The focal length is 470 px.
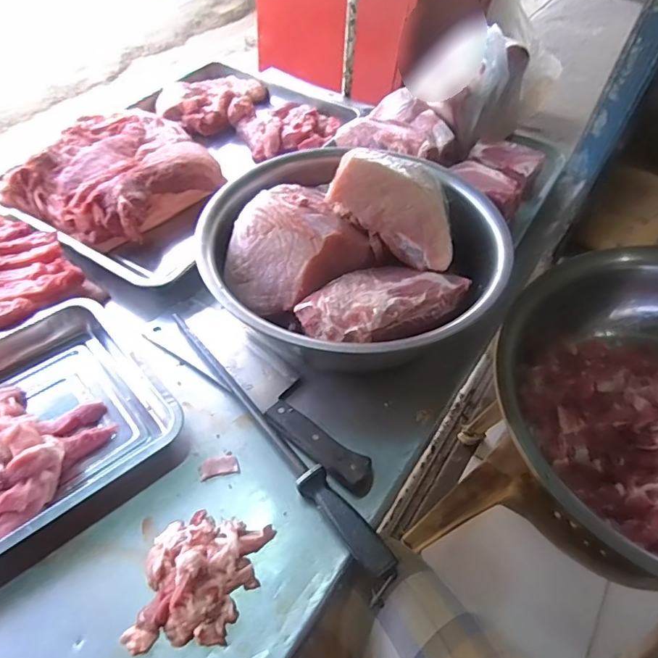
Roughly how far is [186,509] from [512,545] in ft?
2.905

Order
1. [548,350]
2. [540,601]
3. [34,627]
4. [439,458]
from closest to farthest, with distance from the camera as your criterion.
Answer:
[34,627], [548,350], [540,601], [439,458]

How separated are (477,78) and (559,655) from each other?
1159 millimetres

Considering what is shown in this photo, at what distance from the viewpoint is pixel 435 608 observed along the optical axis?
439 millimetres

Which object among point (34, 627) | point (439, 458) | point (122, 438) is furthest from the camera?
point (439, 458)

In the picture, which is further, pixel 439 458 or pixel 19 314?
pixel 439 458

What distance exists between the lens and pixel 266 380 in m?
0.577

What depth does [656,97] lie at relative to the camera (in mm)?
1594

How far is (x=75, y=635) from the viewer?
0.396 m

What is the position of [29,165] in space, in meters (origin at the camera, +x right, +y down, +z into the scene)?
(-0.448, -0.240, 0.728)

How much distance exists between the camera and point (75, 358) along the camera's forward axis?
23.07 inches

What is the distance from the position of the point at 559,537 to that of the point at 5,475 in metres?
0.780

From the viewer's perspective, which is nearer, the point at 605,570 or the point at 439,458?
the point at 605,570

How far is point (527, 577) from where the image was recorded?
103.0 centimetres

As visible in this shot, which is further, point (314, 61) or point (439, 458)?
point (314, 61)

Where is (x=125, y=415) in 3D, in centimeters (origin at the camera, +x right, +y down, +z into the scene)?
(-24.2, 10.4, 54.7)

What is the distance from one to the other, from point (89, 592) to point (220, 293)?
1.059 ft

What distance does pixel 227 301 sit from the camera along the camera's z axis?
52.0cm

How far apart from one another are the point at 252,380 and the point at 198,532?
194mm

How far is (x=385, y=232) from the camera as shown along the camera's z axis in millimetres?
592

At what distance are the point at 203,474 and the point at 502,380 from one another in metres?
0.482

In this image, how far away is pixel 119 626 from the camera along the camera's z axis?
1.319ft

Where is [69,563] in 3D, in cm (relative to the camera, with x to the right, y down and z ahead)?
(-25.3, 23.0, 43.7)
